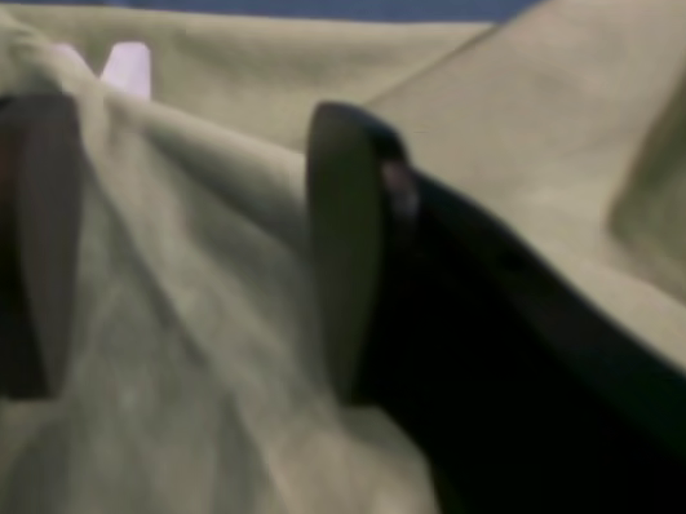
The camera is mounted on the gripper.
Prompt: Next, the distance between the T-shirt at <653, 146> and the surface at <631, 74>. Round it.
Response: They're about 0.02 m apart.

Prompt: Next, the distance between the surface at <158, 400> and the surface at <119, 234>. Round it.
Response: They're about 0.04 m apart.

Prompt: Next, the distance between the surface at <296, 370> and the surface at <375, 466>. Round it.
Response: They're about 0.03 m apart.

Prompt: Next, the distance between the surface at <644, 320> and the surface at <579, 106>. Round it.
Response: They're about 0.06 m apart.

